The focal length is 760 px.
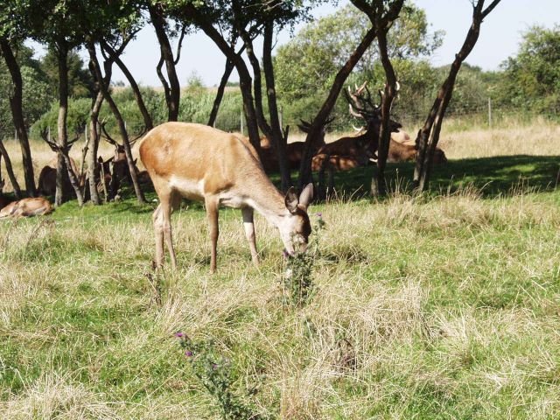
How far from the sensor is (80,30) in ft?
47.8

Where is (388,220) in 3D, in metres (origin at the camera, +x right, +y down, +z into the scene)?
(1.40, 0.14, 9.93)

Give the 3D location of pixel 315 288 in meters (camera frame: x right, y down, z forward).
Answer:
(0.29, 0.64, 6.22)

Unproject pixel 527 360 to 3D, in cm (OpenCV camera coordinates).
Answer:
(157, 96, 486)

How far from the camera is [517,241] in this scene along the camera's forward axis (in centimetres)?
855

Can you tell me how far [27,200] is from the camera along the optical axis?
16.4 m

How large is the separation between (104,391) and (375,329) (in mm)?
1906

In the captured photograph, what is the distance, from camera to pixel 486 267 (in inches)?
291

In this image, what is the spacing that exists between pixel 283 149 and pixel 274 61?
47.7 m

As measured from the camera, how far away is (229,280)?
23.4ft

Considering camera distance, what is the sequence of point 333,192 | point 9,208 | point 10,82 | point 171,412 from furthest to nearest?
point 10,82 > point 9,208 > point 333,192 > point 171,412

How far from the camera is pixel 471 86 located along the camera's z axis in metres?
49.8

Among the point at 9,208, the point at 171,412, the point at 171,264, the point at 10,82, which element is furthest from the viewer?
the point at 10,82

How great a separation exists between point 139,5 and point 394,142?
27.4 ft

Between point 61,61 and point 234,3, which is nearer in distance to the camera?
point 234,3

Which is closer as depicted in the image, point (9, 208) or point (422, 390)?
point (422, 390)

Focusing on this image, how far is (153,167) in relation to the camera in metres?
8.80

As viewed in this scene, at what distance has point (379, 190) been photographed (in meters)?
13.3

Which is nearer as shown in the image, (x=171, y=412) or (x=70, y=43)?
(x=171, y=412)

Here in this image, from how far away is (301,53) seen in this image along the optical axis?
58.6 m

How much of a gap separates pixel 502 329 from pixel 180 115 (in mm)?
33811

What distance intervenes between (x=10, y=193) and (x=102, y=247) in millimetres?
12133

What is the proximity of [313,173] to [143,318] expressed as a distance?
12.0m
